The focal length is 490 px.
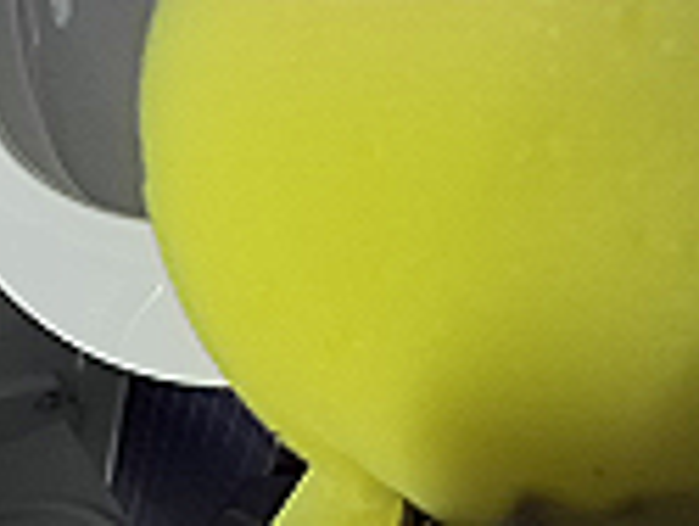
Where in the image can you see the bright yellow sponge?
[522,237]

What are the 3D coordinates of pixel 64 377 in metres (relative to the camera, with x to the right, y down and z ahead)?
(-0.580, 0.234, 1.025)

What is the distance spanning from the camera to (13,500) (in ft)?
2.880

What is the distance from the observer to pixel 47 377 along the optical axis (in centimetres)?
97.4

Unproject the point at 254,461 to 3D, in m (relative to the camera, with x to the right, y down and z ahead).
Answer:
(-0.176, 0.370, 0.917)

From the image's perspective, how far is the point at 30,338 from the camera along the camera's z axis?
0.930 metres

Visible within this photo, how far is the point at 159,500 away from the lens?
44.43 inches

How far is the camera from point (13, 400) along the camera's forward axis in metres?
0.919

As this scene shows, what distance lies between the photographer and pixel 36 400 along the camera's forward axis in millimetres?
954

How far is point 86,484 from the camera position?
944mm

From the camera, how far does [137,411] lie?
1107 millimetres
